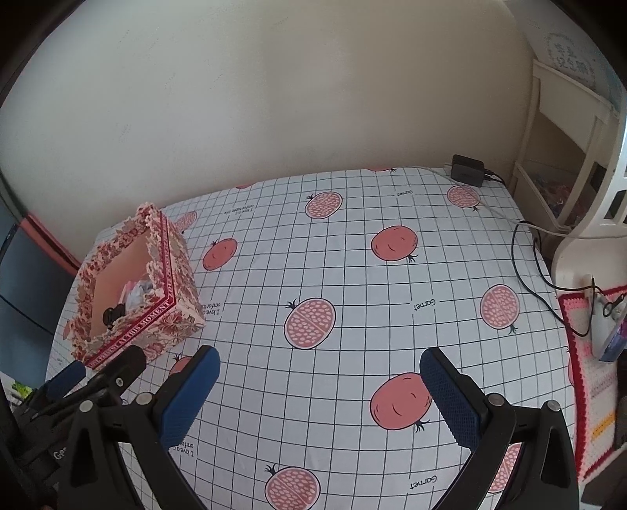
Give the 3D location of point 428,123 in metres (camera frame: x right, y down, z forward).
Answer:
(0.233, -0.308, 0.393)

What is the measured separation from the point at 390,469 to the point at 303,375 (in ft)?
0.49

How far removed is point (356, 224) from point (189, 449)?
409mm

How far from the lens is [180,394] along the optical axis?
6.4 cm

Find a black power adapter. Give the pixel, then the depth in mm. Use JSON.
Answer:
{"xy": [466, 171], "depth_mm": 353}

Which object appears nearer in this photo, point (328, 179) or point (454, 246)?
point (454, 246)

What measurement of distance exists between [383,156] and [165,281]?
476mm

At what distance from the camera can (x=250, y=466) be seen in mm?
207

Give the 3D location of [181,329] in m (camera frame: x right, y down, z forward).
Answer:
(-0.193, 0.082, 0.300)

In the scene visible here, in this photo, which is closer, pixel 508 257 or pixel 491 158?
pixel 508 257

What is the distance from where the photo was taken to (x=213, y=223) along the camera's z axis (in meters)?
0.45

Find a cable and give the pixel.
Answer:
[513, 259]

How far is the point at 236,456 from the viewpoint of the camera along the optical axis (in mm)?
216

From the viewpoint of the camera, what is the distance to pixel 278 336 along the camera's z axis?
0.963 ft

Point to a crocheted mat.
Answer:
[592,388]

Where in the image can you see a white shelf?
(567,104)

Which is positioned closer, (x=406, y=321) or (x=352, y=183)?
(x=406, y=321)

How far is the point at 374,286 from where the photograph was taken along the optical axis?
0.994 feet

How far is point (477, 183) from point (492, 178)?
61 mm

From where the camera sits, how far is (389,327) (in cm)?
27.1

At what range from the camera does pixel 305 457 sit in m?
0.21
